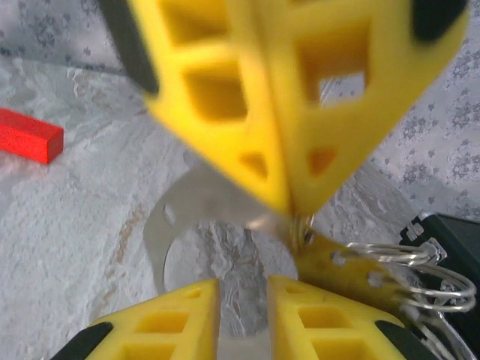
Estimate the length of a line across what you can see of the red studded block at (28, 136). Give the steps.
Real size ~ 3.8 cm
Edges: (22, 156), (34, 119)
Apparent size = sqrt((34 - 22)**2 + (156 - 119)**2) = 39 px
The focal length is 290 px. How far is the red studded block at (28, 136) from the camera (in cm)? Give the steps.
Depth = focal length * real size / apparent size = 290 * 3.8 / 39 = 28.3 cm
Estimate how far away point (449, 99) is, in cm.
52.0
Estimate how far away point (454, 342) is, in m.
0.304
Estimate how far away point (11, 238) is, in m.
0.220
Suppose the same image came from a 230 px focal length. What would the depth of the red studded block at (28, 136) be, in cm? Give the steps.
Depth = focal length * real size / apparent size = 230 * 3.8 / 39 = 22.4 cm
